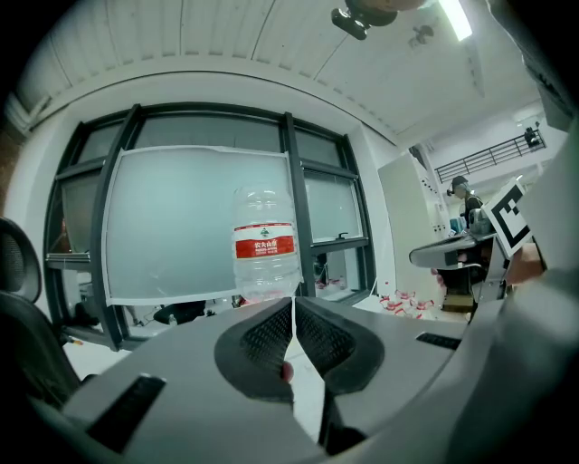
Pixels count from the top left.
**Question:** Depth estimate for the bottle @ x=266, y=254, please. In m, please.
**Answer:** 0.401 m

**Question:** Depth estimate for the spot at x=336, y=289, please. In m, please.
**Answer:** 1.718 m

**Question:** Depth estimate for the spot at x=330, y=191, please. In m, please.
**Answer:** 1.397 m

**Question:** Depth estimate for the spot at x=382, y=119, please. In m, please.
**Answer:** 1.517 m

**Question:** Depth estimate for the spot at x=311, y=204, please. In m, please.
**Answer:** 1.260 m

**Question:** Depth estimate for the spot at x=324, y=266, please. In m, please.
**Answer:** 1.687 m

